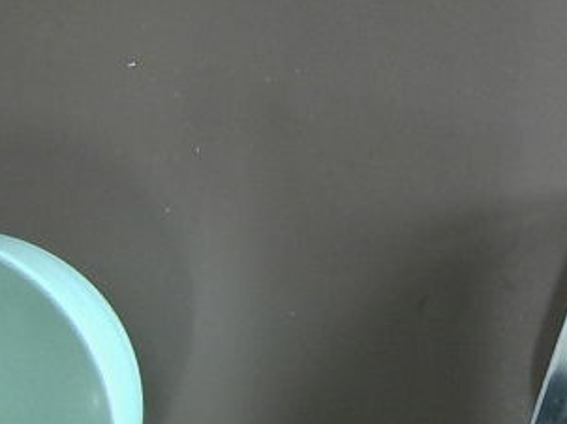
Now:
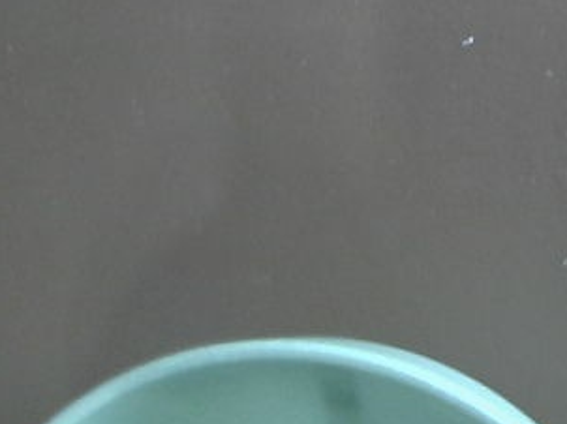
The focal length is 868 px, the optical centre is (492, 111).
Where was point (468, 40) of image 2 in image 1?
[132, 64]
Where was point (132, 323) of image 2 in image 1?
out of view
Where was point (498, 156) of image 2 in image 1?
[138, 138]
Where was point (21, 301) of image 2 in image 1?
out of view
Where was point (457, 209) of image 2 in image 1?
[108, 164]
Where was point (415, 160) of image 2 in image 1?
[88, 130]
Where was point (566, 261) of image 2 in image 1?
[167, 208]
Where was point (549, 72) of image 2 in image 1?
[176, 93]
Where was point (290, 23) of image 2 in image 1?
[24, 29]
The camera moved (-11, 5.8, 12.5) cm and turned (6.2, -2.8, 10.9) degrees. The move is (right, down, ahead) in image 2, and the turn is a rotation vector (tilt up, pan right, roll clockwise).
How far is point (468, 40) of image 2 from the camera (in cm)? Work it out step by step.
Match in image 1: (132, 64)
Lens distortion: small
Corrected for the turn = (132, 64) rotated by (-6.2, 2.8, -10.9) degrees = (186, 221)
Disparity in x = 186 - 468 = -282 px
Pixels from centre = 186 - 492 = -306 px
Depth = (focal length × move right - pixels from centre × move ahead) / disparity = (868 × (-11) - (-306) × 12.5) / (-282) = (-9548 - (-3825)) / (-282) = -5723 / (-282) = 20.3 cm
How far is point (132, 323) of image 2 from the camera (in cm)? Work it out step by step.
Match in image 1: out of view, so can't triangulate
Depth ≈ 21.1 cm
